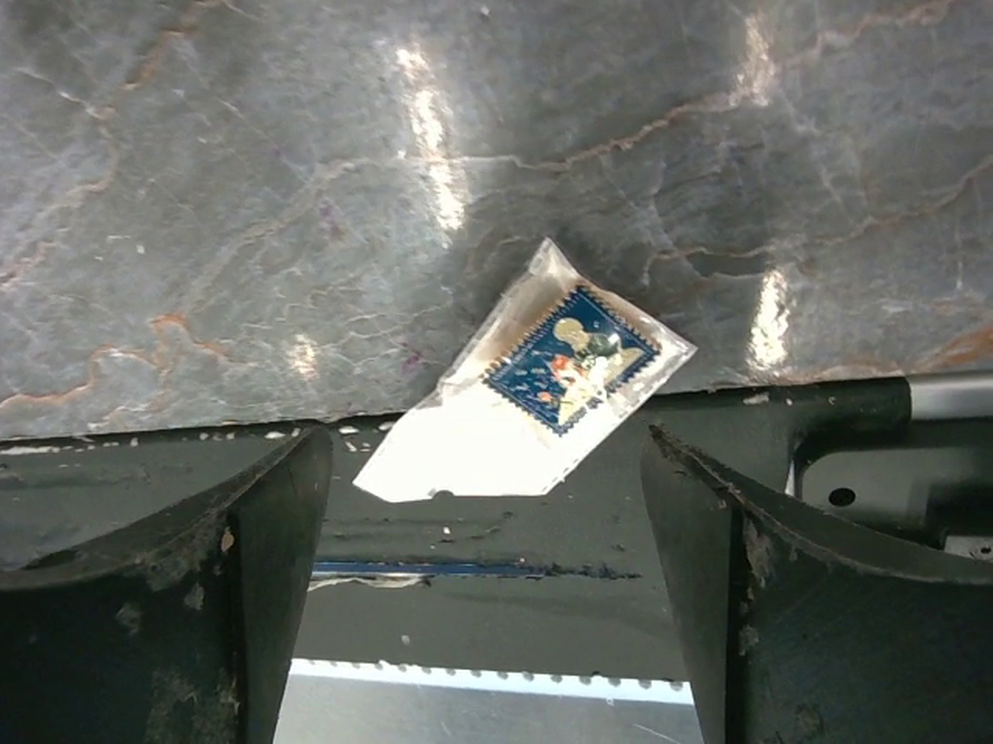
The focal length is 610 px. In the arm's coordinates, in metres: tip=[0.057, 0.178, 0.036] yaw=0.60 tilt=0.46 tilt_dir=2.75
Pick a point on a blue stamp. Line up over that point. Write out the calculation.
Blue stamp: at (536, 380)
Spot straight below the gripper: (504, 404)
Offset right in the picture ≈ 0.009 m
Offset up in the picture ≈ 0.007 m
Picture right, in the arm's axes = (cos(yaw), sin(yaw)) = (cos(0.60), sin(0.60)) = (0.825, 0.565)
Picture up, in the arm's axes = (-sin(yaw), cos(yaw)) = (-0.565, 0.825)
Move = offset right × picture right + offset up × picture up = 0.009 × (0.825, 0.565) + 0.007 × (-0.565, 0.825) = (0.003, 0.011) m
Target = tip + move = (0.057, 0.178) + (0.003, 0.011) = (0.060, 0.189) m
Length of the move = √(0.003² + 0.011²) = 0.011 m
Lined up already (within 0.02 m)? 0.011 < 0.02, so yes
